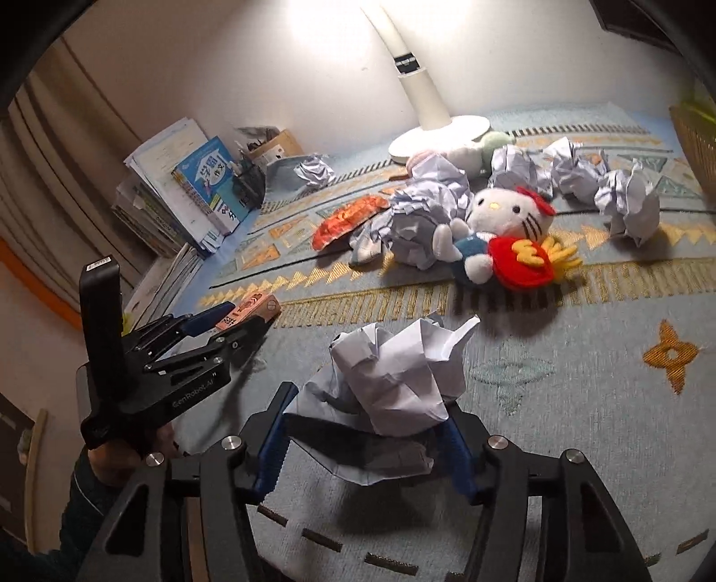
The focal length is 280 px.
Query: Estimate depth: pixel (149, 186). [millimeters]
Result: The range from the camera to pixel (149, 186) is 367 mm.
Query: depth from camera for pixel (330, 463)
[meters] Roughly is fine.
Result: The distance from the camera to pixel (330, 463) is 0.10 m.
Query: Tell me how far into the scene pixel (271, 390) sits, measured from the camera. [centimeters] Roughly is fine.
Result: From where the picture was taken, pixel (271, 390) is about 19 cm away.
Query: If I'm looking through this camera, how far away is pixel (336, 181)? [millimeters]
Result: Pixel (336, 181) is at a depth of 400 mm.
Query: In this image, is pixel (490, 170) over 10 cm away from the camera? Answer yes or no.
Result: yes
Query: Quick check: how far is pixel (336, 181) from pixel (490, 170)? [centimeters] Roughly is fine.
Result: distance from pixel (336, 181) to pixel (490, 170) is roughly 26 cm
